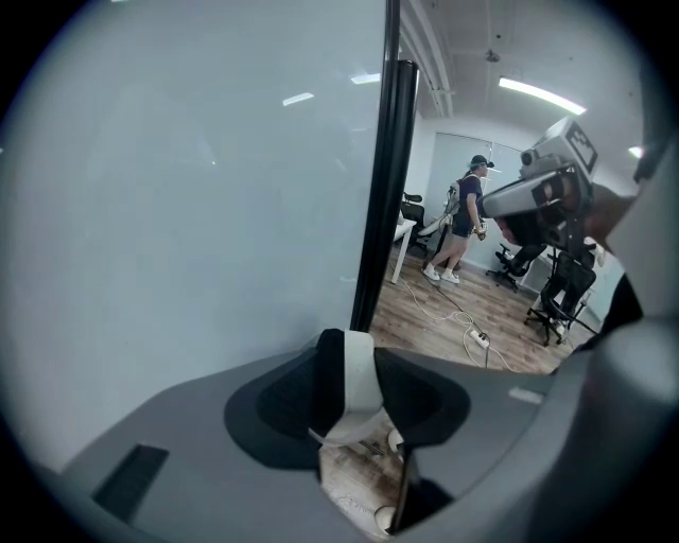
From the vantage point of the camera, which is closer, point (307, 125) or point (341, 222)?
point (307, 125)

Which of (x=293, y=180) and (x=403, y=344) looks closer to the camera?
(x=293, y=180)

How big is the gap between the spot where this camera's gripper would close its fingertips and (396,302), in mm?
1672

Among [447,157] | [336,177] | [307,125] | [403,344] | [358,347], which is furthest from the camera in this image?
[447,157]

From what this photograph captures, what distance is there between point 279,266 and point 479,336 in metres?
1.947

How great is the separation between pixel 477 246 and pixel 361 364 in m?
3.535

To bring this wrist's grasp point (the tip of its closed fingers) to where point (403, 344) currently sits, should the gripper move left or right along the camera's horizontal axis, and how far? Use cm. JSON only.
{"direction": "right", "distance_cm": 51.4}

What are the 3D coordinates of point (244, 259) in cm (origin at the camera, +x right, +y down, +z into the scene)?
(-3.7, -0.5, 5.5)

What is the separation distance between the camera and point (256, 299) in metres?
0.067

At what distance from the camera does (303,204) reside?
0.225 ft

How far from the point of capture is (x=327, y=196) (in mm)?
78

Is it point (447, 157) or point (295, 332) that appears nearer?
point (295, 332)

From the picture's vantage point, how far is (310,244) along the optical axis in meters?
0.082

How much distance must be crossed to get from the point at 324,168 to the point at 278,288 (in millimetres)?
63

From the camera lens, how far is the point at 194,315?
0.044 metres

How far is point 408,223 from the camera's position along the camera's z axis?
1526 mm

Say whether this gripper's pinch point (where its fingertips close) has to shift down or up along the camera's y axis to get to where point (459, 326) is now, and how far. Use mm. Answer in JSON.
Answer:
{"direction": "down", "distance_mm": 522}

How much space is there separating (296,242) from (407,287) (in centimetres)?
202.4

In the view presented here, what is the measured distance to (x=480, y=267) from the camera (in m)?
2.555

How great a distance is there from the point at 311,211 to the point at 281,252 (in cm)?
2.5

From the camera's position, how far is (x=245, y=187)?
45mm

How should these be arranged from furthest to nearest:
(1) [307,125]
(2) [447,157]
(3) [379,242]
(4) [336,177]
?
(2) [447,157] → (3) [379,242] → (4) [336,177] → (1) [307,125]

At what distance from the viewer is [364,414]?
0.083m

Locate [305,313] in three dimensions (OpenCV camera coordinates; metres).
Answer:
(-0.024, 0.028, 0.102)

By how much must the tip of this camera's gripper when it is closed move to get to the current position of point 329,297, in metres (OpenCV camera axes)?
(-0.017, -0.034, 0.010)

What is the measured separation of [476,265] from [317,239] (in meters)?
3.649

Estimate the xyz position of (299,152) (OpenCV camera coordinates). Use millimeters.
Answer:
(-17, -49, 55)
